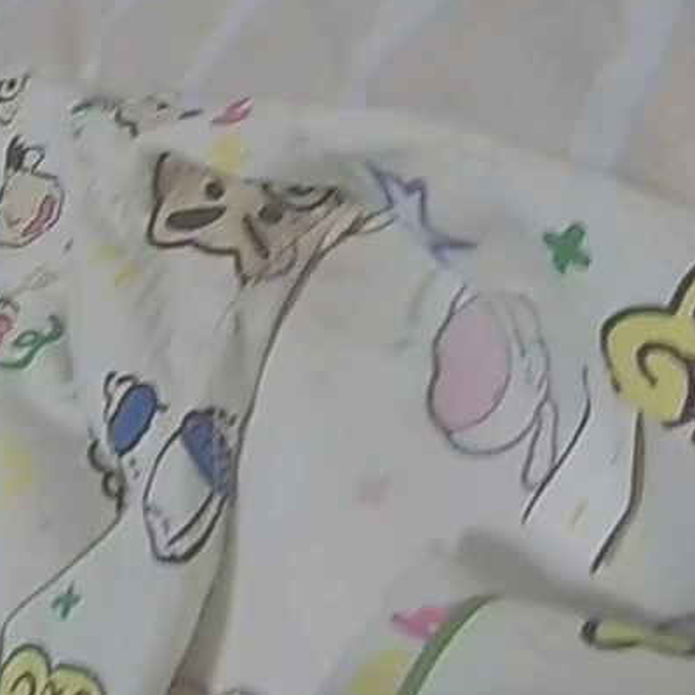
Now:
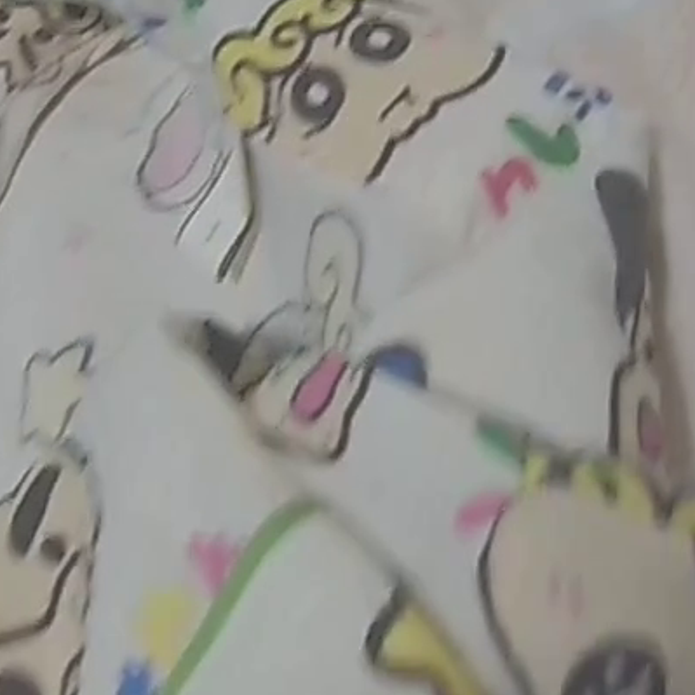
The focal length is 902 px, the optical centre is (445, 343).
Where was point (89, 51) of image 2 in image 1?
[322, 232]
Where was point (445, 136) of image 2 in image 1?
out of view
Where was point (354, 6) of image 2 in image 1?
out of view
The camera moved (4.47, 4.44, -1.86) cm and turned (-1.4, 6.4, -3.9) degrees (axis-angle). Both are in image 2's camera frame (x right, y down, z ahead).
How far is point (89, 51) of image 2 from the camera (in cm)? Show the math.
Match in image 1: (322, 232)
Lens distortion: too large to triangulate
Estimated depth ≈ 22.1 cm
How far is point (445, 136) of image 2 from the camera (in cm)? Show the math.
Match in image 1: out of view, so can't triangulate
Estimated depth ≈ 12.9 cm
